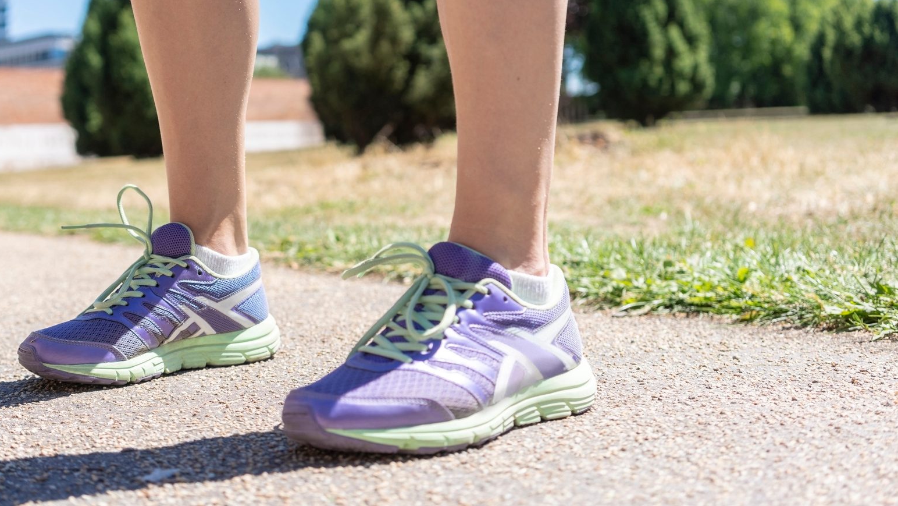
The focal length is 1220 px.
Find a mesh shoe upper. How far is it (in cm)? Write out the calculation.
Location: (450, 358)
Edges: (292, 407), (568, 309)
Size in the image = √((568 - 292)² + (407 - 309)²) = 293 px
Physical size ≈ 23.3 cm
Distance from the camera = focal length × physical size / size in the image = 1220 × 23.3 / 293 = 97.0 cm
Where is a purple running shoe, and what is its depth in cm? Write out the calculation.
Location: (445, 363)
Edges: (282, 415), (576, 324)
Size in the image = √((576 - 282)² + (415 - 324)²) = 308 px
Physical size ≈ 24.7 cm
Distance from the camera = focal length × physical size / size in the image = 1220 × 24.7 / 308 = 97.8 cm
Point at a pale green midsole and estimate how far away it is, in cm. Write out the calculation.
Location: (492, 416)
Edges: (330, 431), (593, 389)
Size in the image = √((593 - 330)² + (431 - 389)²) = 266 px
Physical size ≈ 21.5 cm
Distance from the camera = focal length × physical size / size in the image = 1220 × 21.5 / 266 = 98.6 cm
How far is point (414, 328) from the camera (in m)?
0.993
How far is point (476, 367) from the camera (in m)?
0.970
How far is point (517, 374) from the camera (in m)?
0.983
